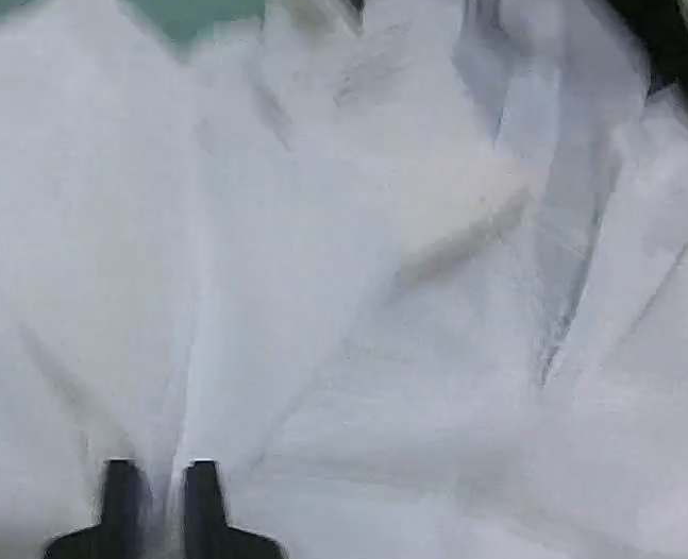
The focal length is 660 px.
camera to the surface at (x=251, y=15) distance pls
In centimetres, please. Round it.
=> 25 cm.
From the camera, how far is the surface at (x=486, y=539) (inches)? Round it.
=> 6 in.
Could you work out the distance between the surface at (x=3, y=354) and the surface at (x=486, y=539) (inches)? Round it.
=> 5 in.
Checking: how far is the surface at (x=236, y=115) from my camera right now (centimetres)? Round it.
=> 19 cm.
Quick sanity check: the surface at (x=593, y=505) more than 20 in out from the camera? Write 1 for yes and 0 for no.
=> 0
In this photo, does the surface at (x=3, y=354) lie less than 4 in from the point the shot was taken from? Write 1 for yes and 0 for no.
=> 0
